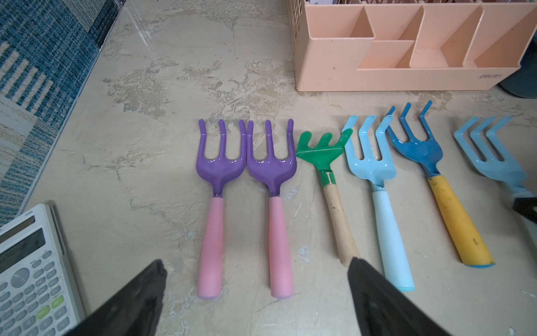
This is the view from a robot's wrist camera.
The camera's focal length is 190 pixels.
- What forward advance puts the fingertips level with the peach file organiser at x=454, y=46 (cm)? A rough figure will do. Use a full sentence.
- For the fingertips to be even with the peach file organiser at x=454, y=46, the arm must advance 28 centimeters.
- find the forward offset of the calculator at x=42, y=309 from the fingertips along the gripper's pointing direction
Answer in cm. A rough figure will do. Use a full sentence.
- For the fingertips to be even with the calculator at x=42, y=309, the arm must advance 5 centimeters.
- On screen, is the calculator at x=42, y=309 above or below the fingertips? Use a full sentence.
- In the photo, the calculator at x=42, y=309 is below the fingertips.
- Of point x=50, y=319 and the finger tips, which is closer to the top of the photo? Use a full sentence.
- The finger tips are closer to the top edge than point x=50, y=319.
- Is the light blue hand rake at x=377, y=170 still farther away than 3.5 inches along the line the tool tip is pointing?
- Yes.
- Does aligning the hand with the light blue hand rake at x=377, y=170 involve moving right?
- Yes.
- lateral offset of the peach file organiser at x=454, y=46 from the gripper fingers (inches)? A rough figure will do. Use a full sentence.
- The lateral move that lines the hand up with the peach file organiser at x=454, y=46 is 12 inches to the right.
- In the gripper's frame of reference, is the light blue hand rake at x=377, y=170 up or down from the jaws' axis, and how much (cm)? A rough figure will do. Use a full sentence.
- For the arm to point straight at the light blue hand rake at x=377, y=170, its up/down shift in the tool frame is 4 centimeters down.
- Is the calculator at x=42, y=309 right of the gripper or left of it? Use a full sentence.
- With respect to the fingers, the calculator at x=42, y=309 is located on the left.
